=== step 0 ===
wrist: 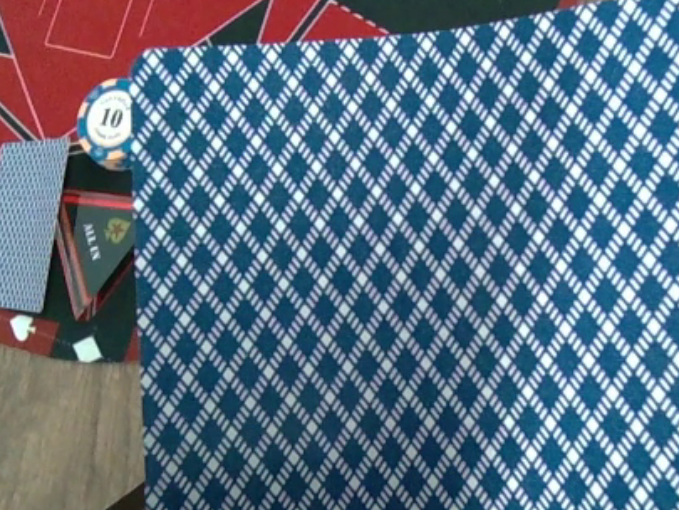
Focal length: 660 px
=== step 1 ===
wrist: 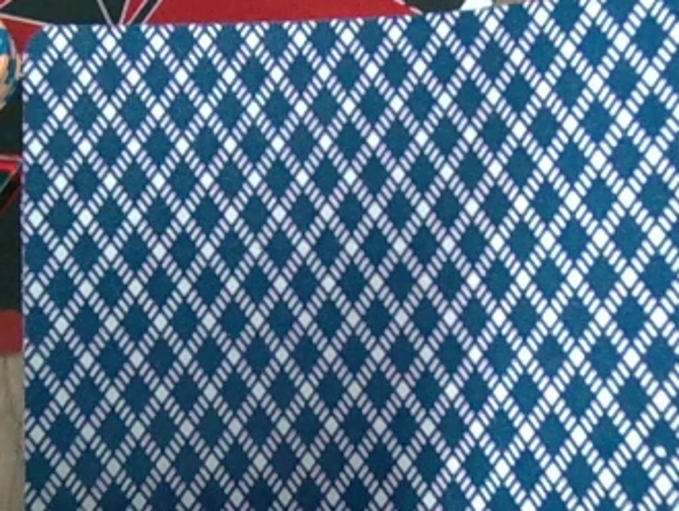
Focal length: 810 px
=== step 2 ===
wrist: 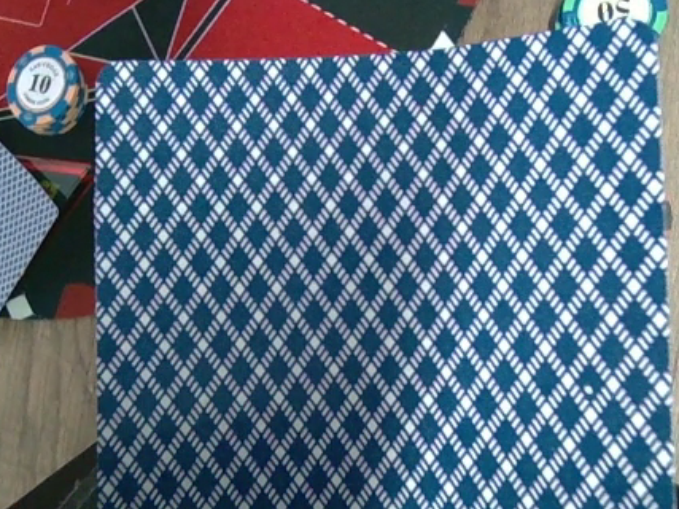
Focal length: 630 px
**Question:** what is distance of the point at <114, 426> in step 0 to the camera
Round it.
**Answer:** Estimated at 0.32 meters.

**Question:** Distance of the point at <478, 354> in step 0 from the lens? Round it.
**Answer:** About 0.06 meters.

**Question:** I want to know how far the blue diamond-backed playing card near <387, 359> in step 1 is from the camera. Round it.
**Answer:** 0.06 meters.

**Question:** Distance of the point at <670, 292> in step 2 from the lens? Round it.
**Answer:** The camera is 0.24 meters from the point at <670, 292> in step 2.

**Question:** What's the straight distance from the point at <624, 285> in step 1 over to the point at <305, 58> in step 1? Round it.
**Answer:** Roughly 0.03 meters in a straight line.

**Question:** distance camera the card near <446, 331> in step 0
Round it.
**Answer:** Maybe 0.06 meters.

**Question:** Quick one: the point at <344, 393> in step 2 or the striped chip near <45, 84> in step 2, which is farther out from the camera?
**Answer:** The farther one is the striped chip near <45, 84> in step 2.

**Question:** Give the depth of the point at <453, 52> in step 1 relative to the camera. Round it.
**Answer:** It's roughly 0.07 meters from the lens.

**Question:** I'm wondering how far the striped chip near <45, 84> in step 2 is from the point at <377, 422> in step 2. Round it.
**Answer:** Estimated: 0.29 meters.

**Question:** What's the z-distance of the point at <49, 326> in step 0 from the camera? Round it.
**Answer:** The depth is 0.34 meters.

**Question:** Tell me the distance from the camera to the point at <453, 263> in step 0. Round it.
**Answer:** 0.06 meters.

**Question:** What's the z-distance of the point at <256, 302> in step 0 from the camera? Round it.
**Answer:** Estimated at 0.07 meters.

